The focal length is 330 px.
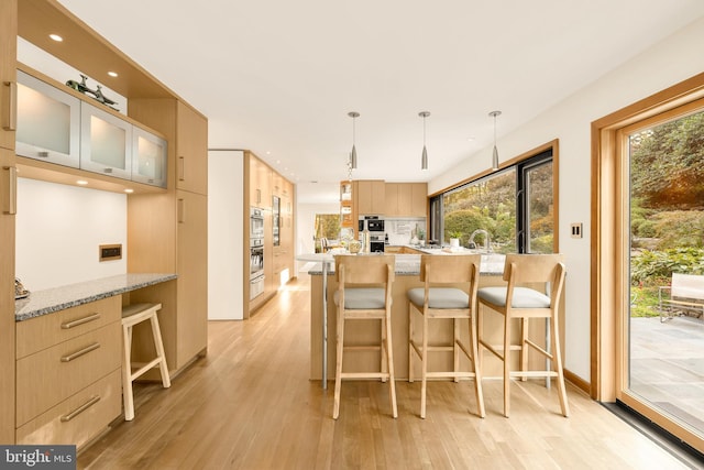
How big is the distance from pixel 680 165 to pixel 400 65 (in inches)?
72.4

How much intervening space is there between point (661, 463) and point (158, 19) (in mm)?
3611

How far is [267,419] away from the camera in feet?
7.09

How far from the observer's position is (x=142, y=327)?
2.72m

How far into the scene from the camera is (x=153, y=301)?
9.04 feet

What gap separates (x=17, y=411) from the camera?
139cm

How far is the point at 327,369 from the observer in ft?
8.98

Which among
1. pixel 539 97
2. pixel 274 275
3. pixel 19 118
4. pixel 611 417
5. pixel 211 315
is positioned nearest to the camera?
pixel 19 118

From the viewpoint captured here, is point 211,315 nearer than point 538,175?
No

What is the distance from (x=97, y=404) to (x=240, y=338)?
2.00 metres

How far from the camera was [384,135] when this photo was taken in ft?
12.9

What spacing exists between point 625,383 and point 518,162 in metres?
2.26

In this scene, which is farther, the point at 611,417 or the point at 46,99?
the point at 611,417

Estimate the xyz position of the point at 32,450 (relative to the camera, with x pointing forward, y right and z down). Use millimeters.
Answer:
(1458, -1413, 953)

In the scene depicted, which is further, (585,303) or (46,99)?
(585,303)

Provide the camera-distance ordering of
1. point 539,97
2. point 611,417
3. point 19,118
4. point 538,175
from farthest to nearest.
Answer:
point 538,175
point 539,97
point 611,417
point 19,118

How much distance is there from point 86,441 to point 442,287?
2.46 m

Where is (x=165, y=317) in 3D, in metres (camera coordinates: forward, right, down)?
(2.76, -1.56, 0.69)

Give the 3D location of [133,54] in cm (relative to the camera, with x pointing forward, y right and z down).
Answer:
(218, -144, -119)

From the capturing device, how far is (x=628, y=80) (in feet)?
7.21

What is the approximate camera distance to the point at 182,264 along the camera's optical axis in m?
2.87

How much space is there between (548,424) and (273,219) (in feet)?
16.6

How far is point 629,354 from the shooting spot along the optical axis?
2.39 metres
